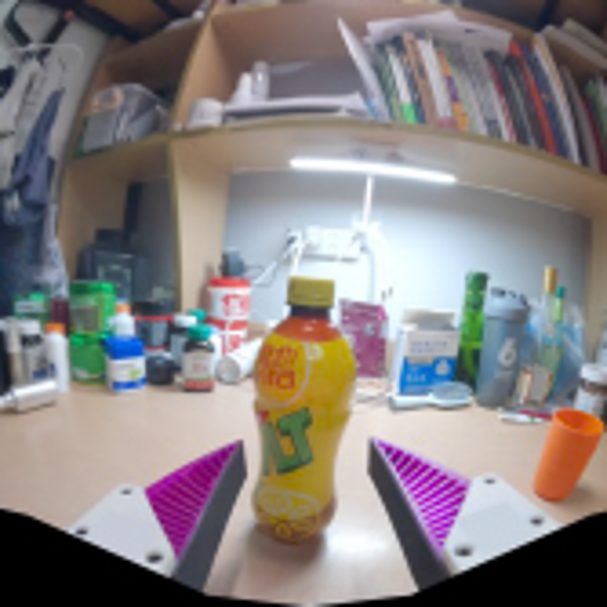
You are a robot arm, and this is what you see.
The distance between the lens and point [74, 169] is 58.1 cm.
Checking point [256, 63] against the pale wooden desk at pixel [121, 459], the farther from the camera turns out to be point [256, 63].
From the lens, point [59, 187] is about 56.5 cm away.
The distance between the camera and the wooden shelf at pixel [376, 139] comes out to 47.0 cm.
